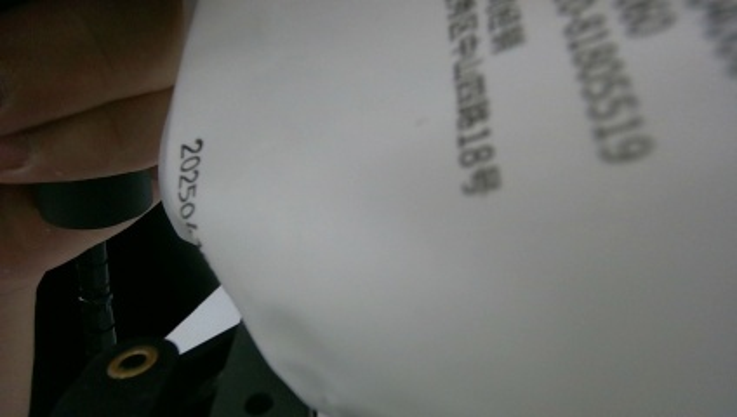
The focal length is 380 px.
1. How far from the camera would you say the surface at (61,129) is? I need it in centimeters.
7.3
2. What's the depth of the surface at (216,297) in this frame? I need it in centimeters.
39.6
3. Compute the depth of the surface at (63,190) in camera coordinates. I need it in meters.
0.083
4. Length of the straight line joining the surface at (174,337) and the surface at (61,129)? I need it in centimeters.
37.3
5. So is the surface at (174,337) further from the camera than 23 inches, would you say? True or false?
false
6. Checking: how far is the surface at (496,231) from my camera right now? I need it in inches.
1.7
